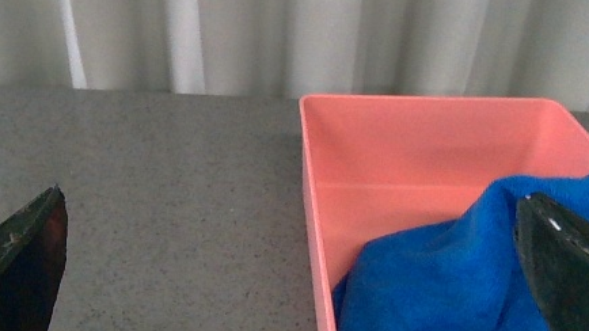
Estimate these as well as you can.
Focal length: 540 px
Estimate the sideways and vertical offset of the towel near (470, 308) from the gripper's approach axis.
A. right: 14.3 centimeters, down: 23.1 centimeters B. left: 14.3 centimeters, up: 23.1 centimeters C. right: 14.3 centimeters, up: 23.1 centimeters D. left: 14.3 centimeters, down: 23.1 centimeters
A.
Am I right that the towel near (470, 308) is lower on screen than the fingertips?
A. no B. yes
B.
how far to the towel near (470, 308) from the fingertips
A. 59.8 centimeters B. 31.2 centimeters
B.
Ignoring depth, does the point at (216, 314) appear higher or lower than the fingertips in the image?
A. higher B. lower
B.
